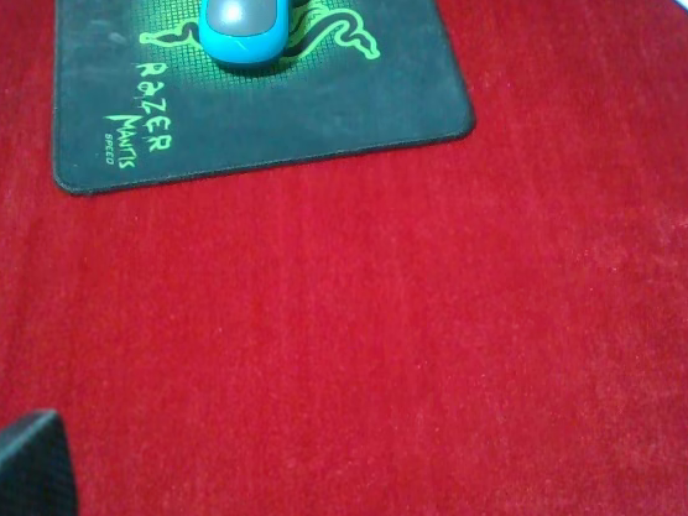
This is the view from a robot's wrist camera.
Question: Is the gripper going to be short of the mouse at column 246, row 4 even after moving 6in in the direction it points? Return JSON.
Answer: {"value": true}

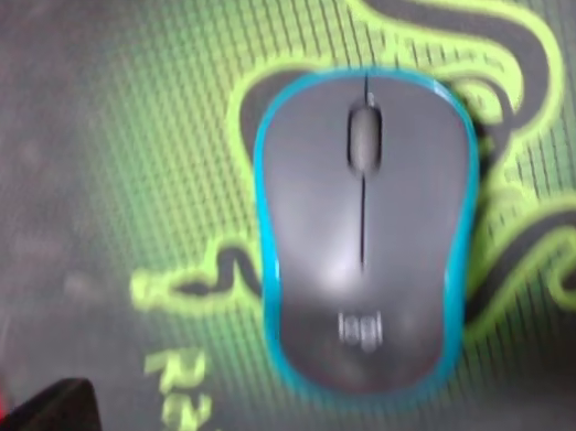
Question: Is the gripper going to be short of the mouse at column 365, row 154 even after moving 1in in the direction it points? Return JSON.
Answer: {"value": true}

